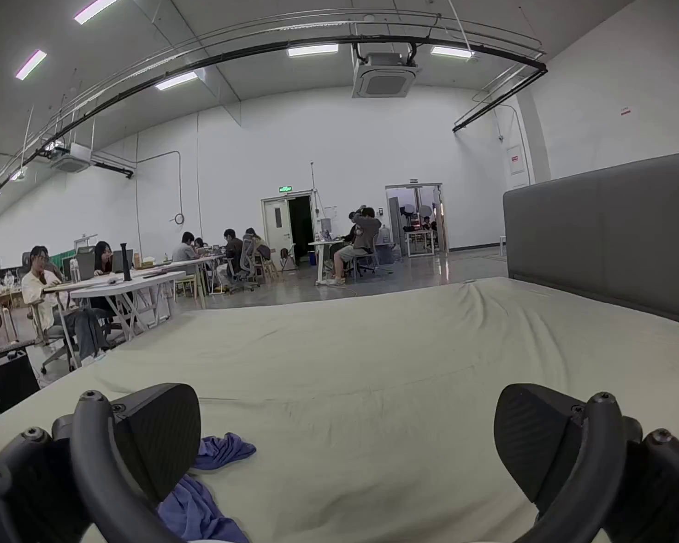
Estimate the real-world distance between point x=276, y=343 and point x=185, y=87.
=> 7.68 meters
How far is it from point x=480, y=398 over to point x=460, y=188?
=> 7.95 meters
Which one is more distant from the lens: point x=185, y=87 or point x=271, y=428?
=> point x=185, y=87
